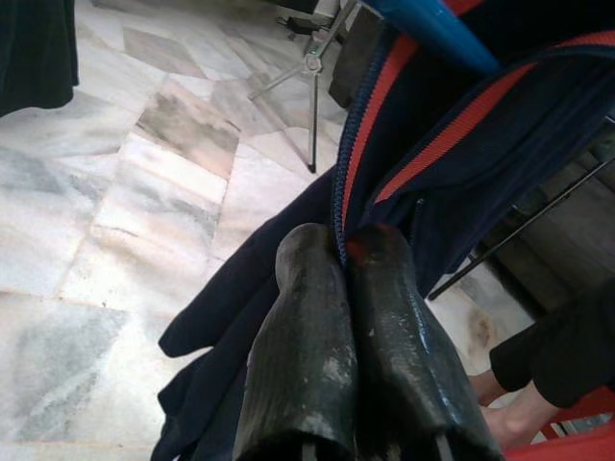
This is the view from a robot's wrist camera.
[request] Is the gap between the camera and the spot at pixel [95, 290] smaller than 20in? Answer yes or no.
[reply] no
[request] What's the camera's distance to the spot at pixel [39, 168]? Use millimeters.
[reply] 862
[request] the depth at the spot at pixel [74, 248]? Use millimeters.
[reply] 793
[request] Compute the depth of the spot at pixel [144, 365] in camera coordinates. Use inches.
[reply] 28.6
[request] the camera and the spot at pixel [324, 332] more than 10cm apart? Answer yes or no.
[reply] no
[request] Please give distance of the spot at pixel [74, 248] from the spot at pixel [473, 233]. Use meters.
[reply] 0.850
